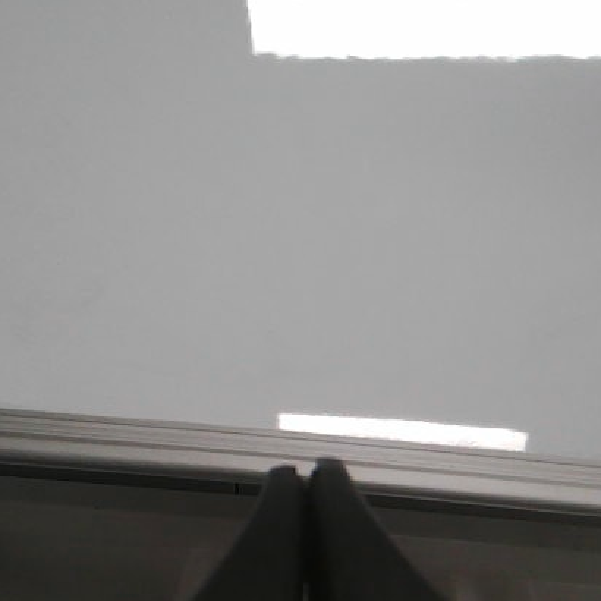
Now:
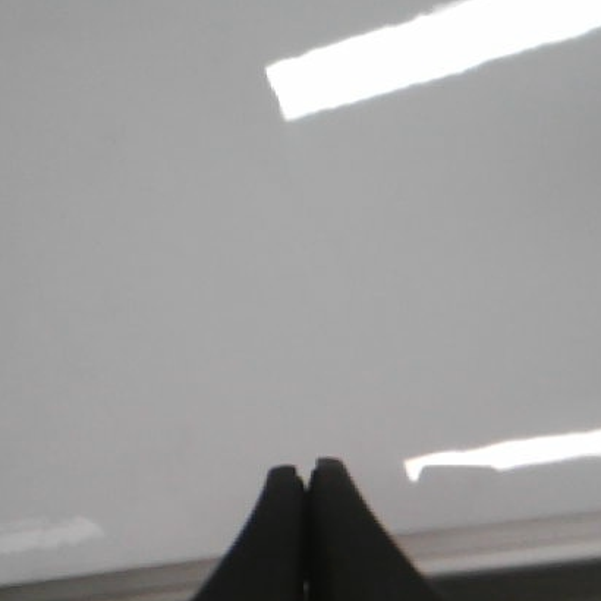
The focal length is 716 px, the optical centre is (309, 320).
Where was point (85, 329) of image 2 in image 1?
[5, 141]
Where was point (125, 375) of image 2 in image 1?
[39, 203]
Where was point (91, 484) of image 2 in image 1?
out of view
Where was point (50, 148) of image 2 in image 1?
out of view
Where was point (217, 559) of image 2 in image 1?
[96, 417]
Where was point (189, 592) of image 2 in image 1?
[57, 445]
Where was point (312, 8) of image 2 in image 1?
out of view
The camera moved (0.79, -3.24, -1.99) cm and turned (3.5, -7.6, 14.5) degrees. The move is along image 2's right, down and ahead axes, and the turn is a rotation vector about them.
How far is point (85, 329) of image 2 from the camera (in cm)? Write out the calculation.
Match in image 1: (5, 141)
Lens distortion: small
Corrected for the turn = (5, 141) rotated by (-3.5, 7.6, -14.5) degrees = (86, 259)
Disparity in y = 259 − 329 = -70 px
Pixels from centre = 259 − 320 = -61 px
Depth = (focal length × move down − pixels from centre × move ahead) ÷ disparity = (716 × (-3.24) − (-61) × (-1.99)) ÷ (-70) = (-2319.84 − 121.39) ÷ (-70) = -2441.23 ÷ (-70) = 34.9 cm
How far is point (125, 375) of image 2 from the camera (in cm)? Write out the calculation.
Match in image 1: (39, 203)
Lens distortion: small
Corrected for the turn = (39, 203) rotated by (-3.5, 7.6, -14.5) degrees = (129, 307)
Disparity in y = 307 − 375 = -68 px
Pixels from centre = 307 − 320 = -13 px
Depth = (focal length × move down − pixels from centre × move ahead) ÷ disparity = (716 × (-3.24) − (-13) × (-1.99)) ÷ (-68) = (-2319.84 − 25.87) ÷ (-68) = -2345.71 ÷ (-68) = 34.5 cm
